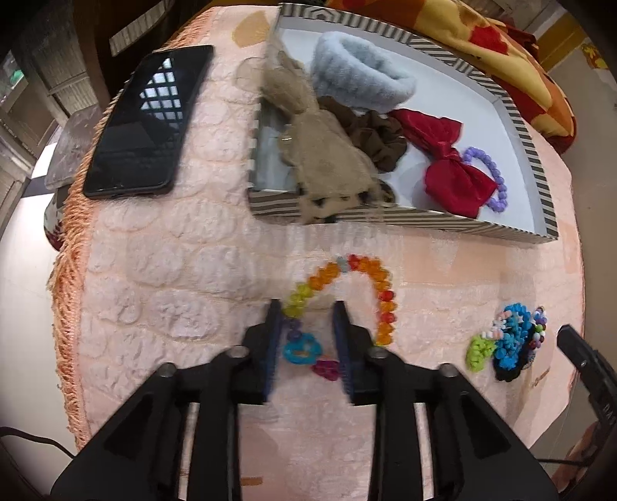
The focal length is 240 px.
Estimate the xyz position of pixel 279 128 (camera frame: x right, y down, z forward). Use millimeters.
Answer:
(-17, -82, 142)

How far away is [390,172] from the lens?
153mm

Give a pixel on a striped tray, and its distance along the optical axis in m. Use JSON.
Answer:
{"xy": [385, 218], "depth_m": 0.129}

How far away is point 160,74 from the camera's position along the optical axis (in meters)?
0.13

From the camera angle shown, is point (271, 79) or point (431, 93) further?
point (431, 93)

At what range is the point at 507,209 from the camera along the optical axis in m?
0.18

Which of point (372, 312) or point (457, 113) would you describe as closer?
point (372, 312)

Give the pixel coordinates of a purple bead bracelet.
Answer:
(501,193)

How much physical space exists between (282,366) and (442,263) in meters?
0.13

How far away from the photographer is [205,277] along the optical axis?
11.8cm

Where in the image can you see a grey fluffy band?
[362, 73]

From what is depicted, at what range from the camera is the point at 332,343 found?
0.12 metres

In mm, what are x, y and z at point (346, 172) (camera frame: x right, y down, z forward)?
(16, -32, 89)

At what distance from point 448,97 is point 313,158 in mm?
235

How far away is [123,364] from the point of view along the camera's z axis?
97mm

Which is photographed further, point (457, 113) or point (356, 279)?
point (457, 113)

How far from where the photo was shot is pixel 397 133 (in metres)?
0.14

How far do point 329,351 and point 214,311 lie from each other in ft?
0.22

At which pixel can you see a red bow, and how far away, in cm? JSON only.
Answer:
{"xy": [450, 170], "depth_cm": 14.0}

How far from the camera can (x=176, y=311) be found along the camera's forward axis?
0.367 ft

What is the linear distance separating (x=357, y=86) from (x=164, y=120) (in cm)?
13.2

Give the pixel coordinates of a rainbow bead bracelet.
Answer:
(346, 293)

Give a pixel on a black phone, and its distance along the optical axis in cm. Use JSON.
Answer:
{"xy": [146, 123], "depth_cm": 12.1}
